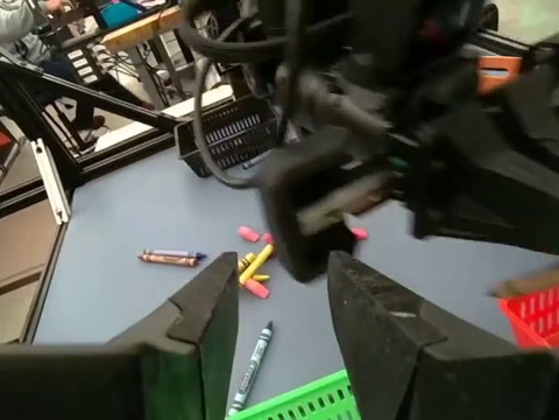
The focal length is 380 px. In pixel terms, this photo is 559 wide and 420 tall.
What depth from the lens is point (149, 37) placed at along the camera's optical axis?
1.838 m

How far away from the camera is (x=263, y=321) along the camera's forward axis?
35.6 centimetres

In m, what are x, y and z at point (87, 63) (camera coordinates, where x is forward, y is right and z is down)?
(1.943, -1.031, -0.787)

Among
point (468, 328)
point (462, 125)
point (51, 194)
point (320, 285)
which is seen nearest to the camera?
point (468, 328)

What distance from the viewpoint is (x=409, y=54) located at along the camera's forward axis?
162 millimetres

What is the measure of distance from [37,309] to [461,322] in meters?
0.524

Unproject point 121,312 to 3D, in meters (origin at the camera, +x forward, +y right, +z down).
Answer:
(0.413, -0.178, 0.115)

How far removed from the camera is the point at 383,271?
36.2cm

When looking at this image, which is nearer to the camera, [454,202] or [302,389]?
[454,202]

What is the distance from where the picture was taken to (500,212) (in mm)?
153

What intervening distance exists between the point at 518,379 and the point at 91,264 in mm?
533

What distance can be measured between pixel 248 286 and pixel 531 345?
23.0cm

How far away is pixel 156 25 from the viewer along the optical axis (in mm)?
1800

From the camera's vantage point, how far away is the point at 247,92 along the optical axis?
2.145ft

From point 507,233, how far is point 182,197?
458 mm

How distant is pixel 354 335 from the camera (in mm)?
88

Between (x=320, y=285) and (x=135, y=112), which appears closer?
(x=320, y=285)

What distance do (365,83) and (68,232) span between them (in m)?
0.549

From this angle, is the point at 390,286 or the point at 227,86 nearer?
the point at 390,286

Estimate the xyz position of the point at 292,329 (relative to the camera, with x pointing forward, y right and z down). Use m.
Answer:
(0.341, 0.011, 0.107)

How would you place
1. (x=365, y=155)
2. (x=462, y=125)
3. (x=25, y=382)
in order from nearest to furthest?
(x=25, y=382) → (x=462, y=125) → (x=365, y=155)

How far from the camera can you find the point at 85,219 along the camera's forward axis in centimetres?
58.0

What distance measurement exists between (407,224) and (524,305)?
0.148 m
